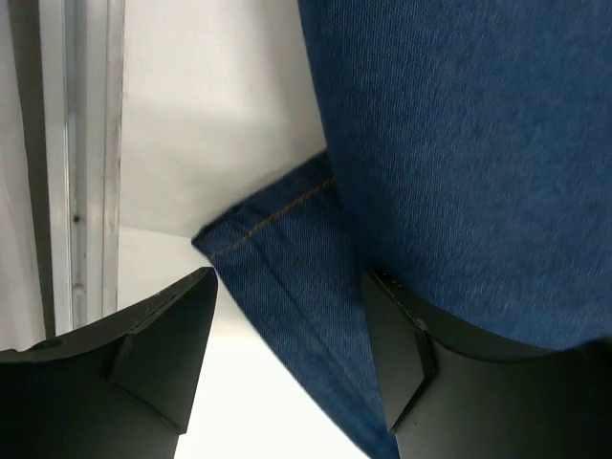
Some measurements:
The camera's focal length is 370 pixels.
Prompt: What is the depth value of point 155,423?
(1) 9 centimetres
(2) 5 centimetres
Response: 1

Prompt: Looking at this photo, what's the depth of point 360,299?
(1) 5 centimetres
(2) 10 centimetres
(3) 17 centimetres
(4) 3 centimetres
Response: 3

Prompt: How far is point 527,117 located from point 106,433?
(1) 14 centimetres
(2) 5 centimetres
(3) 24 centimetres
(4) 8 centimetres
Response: 1

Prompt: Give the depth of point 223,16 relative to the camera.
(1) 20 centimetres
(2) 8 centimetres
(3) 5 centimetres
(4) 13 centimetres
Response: 4

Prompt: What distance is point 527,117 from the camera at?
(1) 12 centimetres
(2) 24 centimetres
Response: 1

